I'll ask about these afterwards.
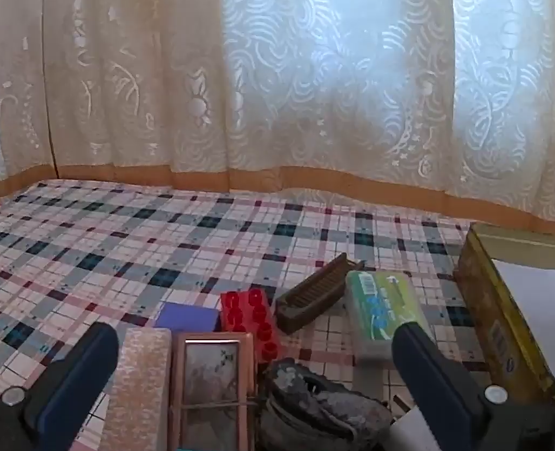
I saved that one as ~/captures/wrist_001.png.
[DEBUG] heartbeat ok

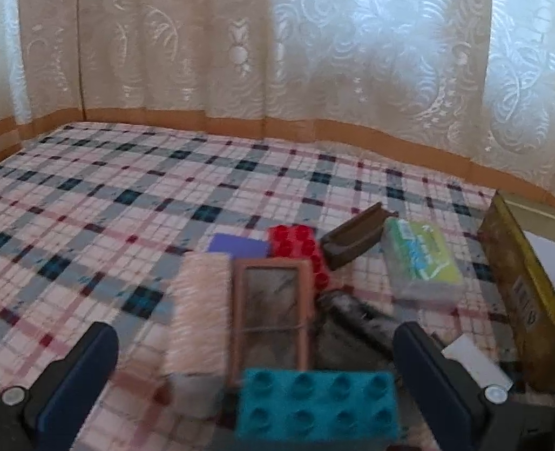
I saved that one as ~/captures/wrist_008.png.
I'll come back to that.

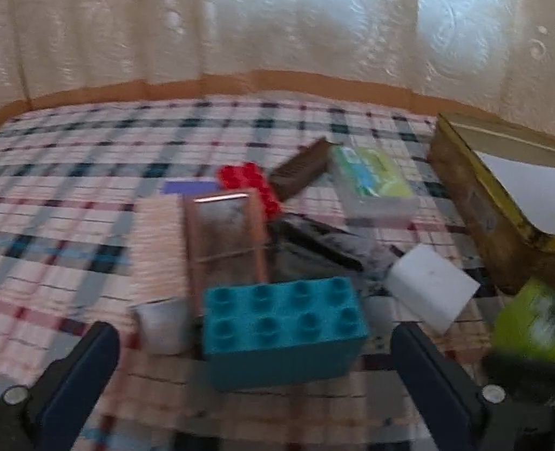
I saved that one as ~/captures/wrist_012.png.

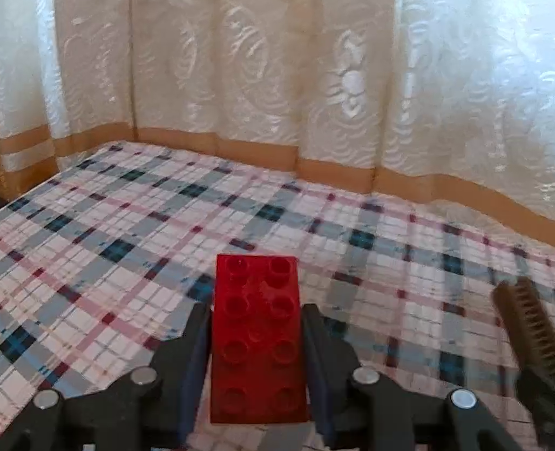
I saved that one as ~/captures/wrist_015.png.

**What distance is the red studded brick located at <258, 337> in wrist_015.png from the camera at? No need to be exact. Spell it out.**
one hundred four millimetres

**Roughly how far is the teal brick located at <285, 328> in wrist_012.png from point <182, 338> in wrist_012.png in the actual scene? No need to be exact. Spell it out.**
fifty-three millimetres

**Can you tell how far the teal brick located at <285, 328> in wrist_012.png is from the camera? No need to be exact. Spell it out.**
one hundred twenty millimetres

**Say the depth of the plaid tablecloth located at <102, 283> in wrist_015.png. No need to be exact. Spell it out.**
two hundred four millimetres

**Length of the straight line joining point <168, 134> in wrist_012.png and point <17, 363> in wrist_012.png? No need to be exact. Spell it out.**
two hundred seventy millimetres

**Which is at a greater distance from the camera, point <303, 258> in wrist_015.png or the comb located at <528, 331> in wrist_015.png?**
point <303, 258> in wrist_015.png

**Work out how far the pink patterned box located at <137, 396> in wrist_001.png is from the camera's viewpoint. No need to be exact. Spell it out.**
one hundred twenty-three millimetres

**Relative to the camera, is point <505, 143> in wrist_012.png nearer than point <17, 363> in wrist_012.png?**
no

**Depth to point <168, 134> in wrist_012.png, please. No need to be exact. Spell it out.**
three hundred thirty-two millimetres

